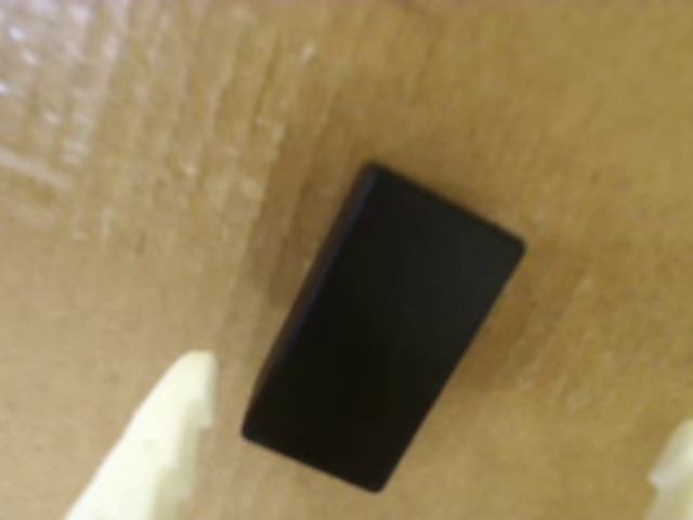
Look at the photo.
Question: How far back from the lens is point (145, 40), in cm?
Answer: The depth is 12.1cm.

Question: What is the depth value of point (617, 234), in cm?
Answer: Maybe 13.2cm.

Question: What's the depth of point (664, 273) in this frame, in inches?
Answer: Looks like 5.3in.

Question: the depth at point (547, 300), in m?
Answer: Somewhere near 0.134m.

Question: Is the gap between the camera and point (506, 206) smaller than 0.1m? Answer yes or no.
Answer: No

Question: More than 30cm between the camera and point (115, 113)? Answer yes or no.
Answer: No

